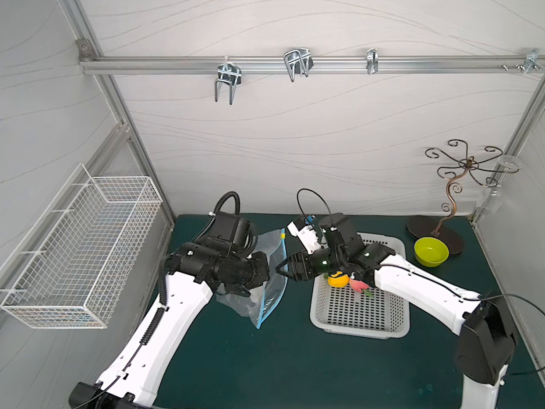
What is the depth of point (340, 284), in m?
0.992
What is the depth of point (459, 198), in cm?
103.5
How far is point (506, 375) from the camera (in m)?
0.557
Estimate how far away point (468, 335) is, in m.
0.471
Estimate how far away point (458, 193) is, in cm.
101.2
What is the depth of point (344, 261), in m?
0.646
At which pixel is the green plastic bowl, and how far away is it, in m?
(431, 252), 1.118 m
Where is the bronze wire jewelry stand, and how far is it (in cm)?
(419, 227), 118.3 cm
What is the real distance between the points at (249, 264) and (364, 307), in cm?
46.4
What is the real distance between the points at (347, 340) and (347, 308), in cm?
10.1
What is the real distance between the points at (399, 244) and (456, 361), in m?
0.538
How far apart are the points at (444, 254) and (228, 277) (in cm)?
81.2
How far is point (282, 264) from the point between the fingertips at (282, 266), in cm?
4.7
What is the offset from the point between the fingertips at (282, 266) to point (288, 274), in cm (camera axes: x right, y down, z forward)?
1.9, 1.5, -5.3
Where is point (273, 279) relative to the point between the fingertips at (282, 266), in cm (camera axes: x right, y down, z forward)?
-3.0, 3.8, 4.9
